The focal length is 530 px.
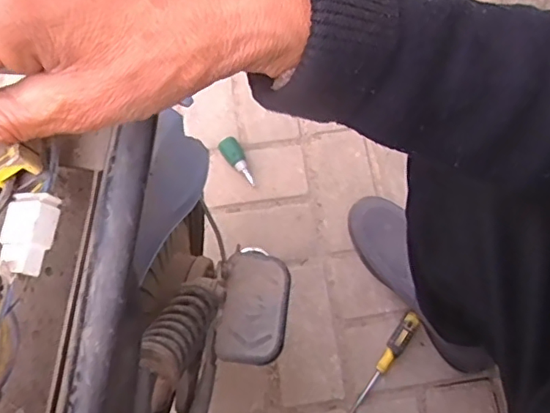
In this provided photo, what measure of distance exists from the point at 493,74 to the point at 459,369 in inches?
24.77

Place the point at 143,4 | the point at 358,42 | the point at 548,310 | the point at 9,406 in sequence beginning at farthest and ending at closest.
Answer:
1. the point at 548,310
2. the point at 9,406
3. the point at 358,42
4. the point at 143,4

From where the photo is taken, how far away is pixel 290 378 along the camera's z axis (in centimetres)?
77.9

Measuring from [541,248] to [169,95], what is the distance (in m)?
0.273

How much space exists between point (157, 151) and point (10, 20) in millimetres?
256

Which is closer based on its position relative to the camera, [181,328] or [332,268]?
[181,328]

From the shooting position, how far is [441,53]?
0.227m

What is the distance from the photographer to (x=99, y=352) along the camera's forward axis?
25.1cm

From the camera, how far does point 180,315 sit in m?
0.409

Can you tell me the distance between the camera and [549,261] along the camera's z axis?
1.175 ft

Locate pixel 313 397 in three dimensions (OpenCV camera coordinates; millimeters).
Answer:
(55, 265, 769)

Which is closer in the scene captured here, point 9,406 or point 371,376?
point 9,406

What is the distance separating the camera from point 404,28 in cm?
21.7

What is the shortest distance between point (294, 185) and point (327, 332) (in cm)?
22.8

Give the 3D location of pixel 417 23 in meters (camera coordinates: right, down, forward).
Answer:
(0.061, -0.078, 0.221)

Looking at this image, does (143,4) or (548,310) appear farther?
(548,310)

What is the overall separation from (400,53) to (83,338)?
0.622 feet

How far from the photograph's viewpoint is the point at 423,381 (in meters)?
0.773

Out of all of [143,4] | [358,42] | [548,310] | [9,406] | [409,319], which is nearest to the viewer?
[143,4]

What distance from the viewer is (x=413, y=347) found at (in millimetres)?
780

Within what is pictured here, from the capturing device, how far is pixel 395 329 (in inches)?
30.38

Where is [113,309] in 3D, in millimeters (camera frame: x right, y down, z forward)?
(-75, 47, 256)

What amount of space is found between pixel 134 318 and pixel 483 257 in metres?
0.247
